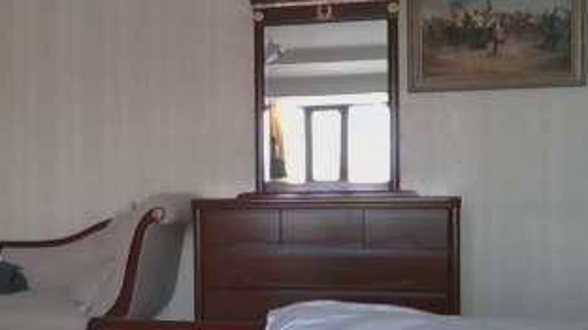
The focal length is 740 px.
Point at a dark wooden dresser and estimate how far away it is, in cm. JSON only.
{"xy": [268, 251], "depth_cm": 316.1}
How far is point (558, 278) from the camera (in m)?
3.304
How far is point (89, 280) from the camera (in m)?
3.232
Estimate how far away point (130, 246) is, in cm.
302.6
